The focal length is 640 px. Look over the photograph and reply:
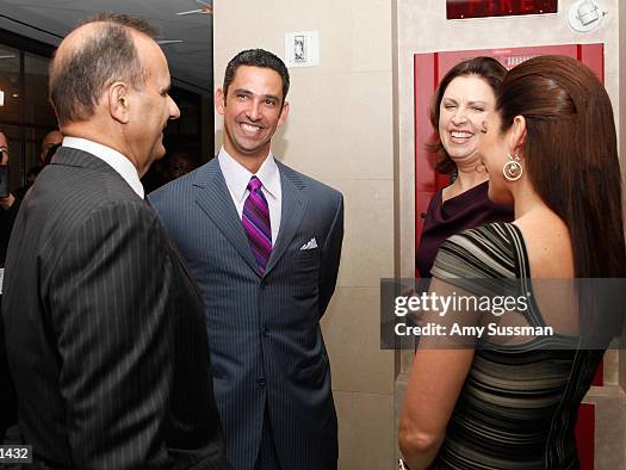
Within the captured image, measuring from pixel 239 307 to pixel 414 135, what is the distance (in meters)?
1.03

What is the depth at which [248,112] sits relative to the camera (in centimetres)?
181

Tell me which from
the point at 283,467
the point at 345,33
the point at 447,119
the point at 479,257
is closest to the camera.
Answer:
the point at 479,257

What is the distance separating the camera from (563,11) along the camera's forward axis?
7.00 feet

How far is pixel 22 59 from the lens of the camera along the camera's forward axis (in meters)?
3.95

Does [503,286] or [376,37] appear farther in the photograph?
[376,37]

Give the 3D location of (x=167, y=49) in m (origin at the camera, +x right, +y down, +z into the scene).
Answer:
(-0.91, -1.16, 4.00)

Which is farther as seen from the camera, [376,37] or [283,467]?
[376,37]

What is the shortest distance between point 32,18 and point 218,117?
6.66 feet

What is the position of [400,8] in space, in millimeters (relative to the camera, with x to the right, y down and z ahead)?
(311, -808, 2276)

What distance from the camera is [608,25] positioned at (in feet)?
6.90

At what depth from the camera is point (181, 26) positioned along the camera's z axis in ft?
12.6

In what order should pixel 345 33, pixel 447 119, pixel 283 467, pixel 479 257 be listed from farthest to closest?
pixel 345 33 → pixel 447 119 → pixel 283 467 → pixel 479 257

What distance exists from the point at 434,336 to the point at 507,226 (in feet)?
0.68

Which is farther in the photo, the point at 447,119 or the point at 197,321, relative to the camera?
the point at 447,119

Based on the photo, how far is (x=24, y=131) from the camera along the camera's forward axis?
3.74m

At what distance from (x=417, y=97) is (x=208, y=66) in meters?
1.02

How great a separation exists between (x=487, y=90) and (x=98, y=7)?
8.95 feet

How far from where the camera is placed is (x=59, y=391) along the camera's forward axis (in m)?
0.92

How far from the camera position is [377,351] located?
2427 mm

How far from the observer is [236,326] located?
162cm

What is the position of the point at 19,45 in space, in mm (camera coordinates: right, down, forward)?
(-1820, -1173, 3958)

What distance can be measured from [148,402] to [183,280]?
0.19 m
